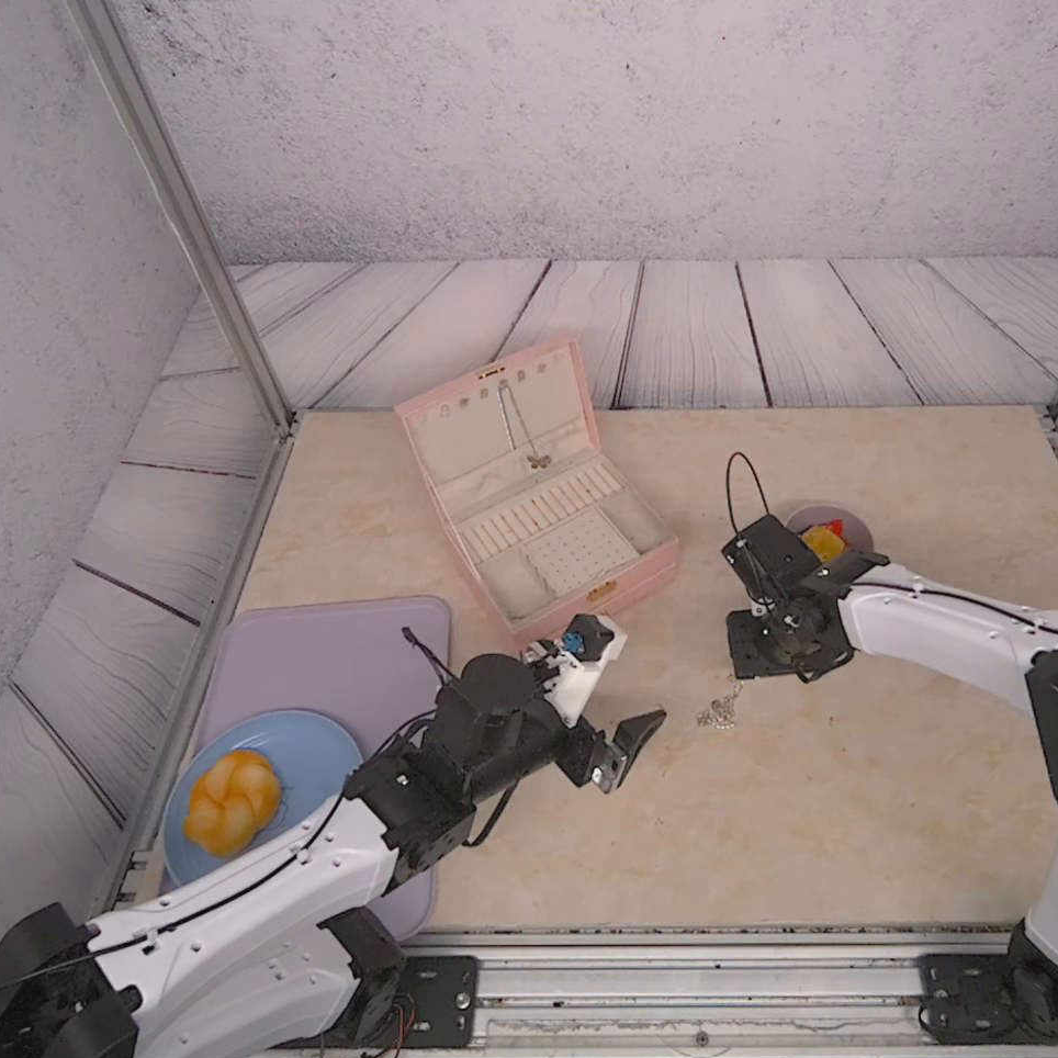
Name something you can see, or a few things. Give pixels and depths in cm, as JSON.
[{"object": "pink jewelry box", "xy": [541, 528], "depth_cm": 101.8}, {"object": "silver butterfly necklace", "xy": [505, 391], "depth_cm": 97.8}]
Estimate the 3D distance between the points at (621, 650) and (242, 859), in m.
0.315
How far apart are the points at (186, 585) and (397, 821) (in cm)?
58.4
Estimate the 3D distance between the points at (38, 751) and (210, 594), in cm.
33.5
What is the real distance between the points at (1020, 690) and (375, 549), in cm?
81.2
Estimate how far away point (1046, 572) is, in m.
1.057
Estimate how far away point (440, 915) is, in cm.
80.2
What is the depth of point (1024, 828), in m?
0.851
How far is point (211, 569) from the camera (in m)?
1.092
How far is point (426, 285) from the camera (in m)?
1.111
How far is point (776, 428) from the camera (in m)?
1.227
